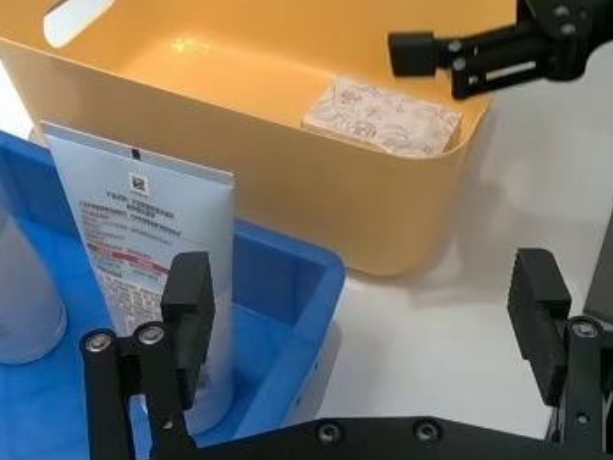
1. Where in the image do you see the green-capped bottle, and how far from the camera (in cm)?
I can't see the green-capped bottle here.
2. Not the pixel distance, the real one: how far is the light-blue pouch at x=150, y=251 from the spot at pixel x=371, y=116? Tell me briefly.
About 28.3 centimeters apart.
